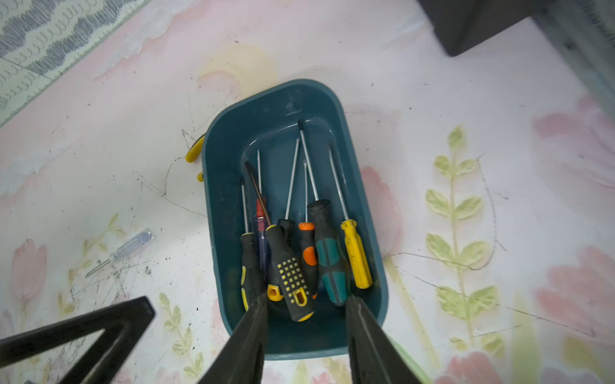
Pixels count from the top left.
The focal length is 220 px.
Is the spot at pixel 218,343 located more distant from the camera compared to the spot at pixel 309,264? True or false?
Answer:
true
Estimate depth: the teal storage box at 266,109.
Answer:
about 10.1 inches
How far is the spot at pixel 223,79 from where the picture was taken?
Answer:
about 13.0 inches
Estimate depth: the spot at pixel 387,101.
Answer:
about 10.3 inches
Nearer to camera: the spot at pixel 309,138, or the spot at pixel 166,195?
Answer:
the spot at pixel 309,138
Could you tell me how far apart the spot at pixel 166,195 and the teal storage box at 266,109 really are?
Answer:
about 8.1 inches
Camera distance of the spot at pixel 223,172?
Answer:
about 10.7 inches
